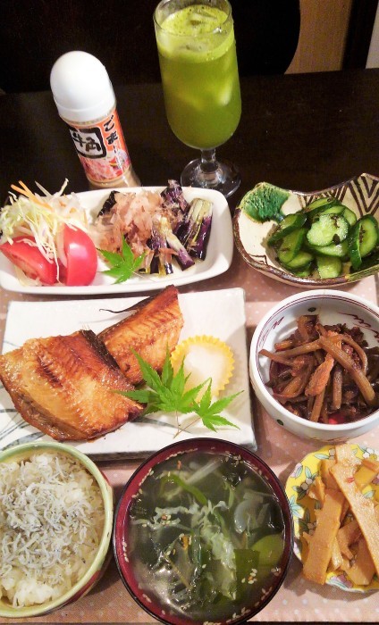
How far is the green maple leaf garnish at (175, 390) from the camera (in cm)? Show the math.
Edge pixels: (126, 397), (230, 421)
Physical size ≈ 8.6 cm
Size in the image = sqrt((230 - 126)^2 + (421 - 397)^2) = 107 px
Focal length ≈ 530 px
Distance from the camera = focal length * physical size / size in the image = 530 * 8.6 / 107 = 42.6 cm
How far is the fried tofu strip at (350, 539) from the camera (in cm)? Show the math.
Edge pixels: (354, 519), (341, 554)
Physical size ≈ 2.6 cm
Size in the image = sqrt((354 - 341)^2 + (554 - 519)^2) = 37 px
Distance from the camera = focal length * physical size / size in the image = 530 * 2.6 / 37 = 37.2 cm
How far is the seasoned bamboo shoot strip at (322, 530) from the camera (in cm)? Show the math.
Edge pixels: (335, 490), (312, 582)
Physical size ≈ 6.5 cm
Size in the image = sqrt((335 - 312)^2 + (582 - 490)^2) = 95 px
Distance from the camera = focal length * physical size / size in the image = 530 * 6.5 / 95 = 36.3 cm
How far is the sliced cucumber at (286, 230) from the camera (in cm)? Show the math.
Edge pixels: (266, 243), (306, 215)
Physical size ≈ 4.6 cm
Size in the image = sqrt((306 - 266)^2 + (243 - 215)^2) = 49 px
Distance from the camera = focal length * physical size / size in the image = 530 * 4.6 / 49 = 49.8 cm
